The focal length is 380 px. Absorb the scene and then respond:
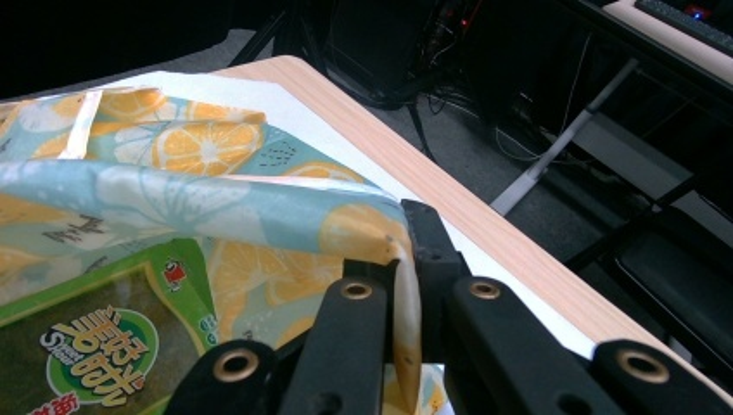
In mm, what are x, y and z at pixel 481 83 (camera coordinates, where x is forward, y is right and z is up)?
(1721, 531, 565)

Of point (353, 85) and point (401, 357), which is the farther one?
point (353, 85)

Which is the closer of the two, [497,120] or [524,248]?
[524,248]

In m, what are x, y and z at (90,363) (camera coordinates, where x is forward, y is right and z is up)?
(0.199, -0.146, -0.084)

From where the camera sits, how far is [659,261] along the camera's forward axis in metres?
0.840

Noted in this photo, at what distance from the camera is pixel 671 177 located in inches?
51.96

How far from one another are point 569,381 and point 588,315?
0.405 m

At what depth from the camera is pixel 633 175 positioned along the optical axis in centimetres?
139.2

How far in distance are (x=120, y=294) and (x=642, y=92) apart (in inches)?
77.72

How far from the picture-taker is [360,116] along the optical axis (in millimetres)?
487

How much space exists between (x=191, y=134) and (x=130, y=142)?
0.026 m

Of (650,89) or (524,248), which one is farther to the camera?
(650,89)

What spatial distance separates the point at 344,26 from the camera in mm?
1445

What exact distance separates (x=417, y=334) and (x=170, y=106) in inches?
6.79

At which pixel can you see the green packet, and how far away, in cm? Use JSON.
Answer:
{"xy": [95, 344], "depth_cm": 20.5}

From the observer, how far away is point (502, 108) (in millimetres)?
1560

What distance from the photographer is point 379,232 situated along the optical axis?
8.4 centimetres

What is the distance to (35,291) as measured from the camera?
21.0 centimetres
